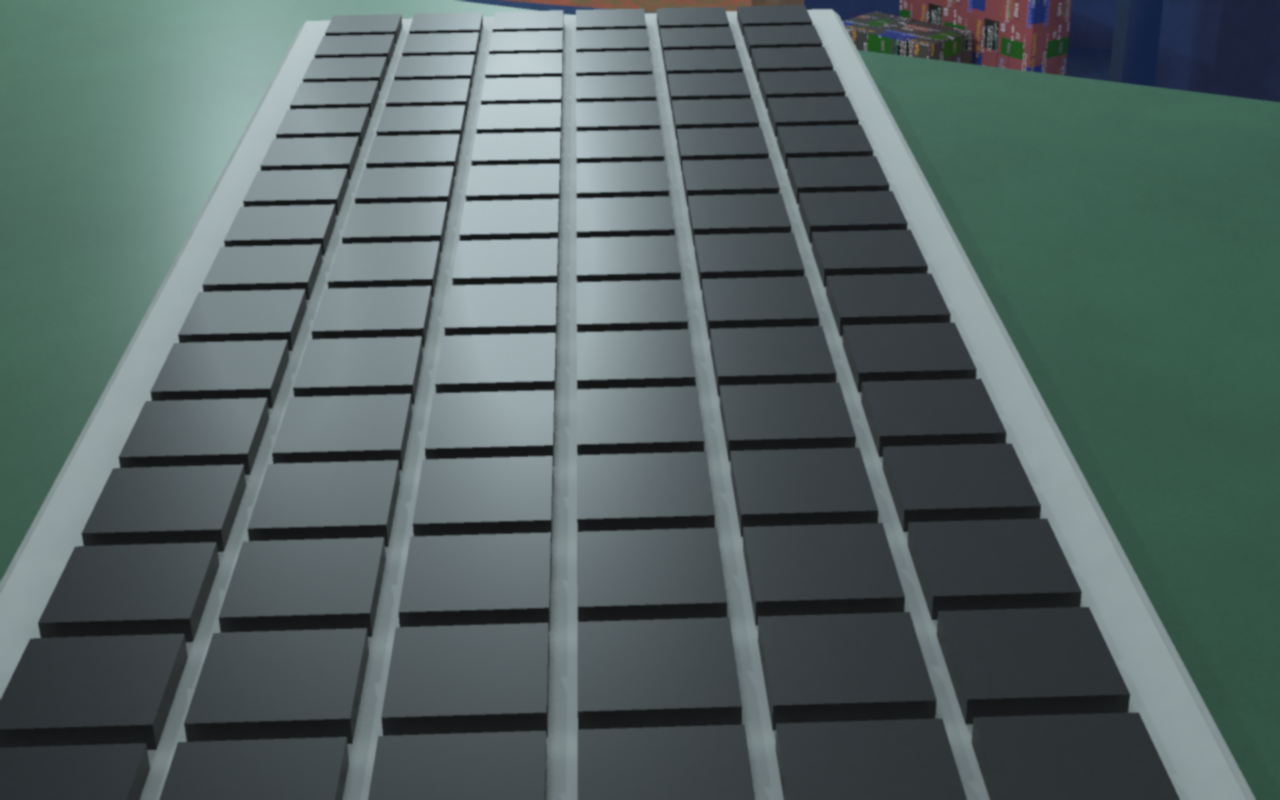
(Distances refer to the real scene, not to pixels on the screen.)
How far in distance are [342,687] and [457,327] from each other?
0.295 feet

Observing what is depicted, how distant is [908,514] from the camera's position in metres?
0.213

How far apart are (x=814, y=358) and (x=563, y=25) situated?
20.0 centimetres

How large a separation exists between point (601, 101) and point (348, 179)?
60mm

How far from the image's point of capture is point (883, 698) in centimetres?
17.9

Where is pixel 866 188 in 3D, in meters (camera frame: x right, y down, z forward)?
(0.039, -0.036, 0.316)

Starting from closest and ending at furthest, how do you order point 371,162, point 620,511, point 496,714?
point 496,714, point 620,511, point 371,162

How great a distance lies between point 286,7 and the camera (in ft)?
1.674

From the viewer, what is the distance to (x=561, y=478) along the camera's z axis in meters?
0.228

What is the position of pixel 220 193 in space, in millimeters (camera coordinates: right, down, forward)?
(-75, -37, 326)

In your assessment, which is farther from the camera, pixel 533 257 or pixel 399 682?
pixel 533 257

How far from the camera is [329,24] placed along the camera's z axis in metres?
0.423

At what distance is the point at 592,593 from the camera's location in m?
0.197

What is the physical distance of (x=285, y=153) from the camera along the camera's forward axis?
0.337 m

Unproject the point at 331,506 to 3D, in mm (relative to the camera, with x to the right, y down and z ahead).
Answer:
(-36, 13, 216)

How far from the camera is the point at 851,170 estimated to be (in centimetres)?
32.3

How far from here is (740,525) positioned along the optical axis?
8.42 inches

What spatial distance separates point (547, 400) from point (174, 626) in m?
0.064

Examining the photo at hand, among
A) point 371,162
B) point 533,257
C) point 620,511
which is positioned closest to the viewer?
point 620,511

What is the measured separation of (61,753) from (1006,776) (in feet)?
0.290

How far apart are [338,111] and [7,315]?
8.0 cm

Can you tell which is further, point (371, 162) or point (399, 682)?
point (371, 162)

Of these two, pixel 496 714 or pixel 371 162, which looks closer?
pixel 496 714
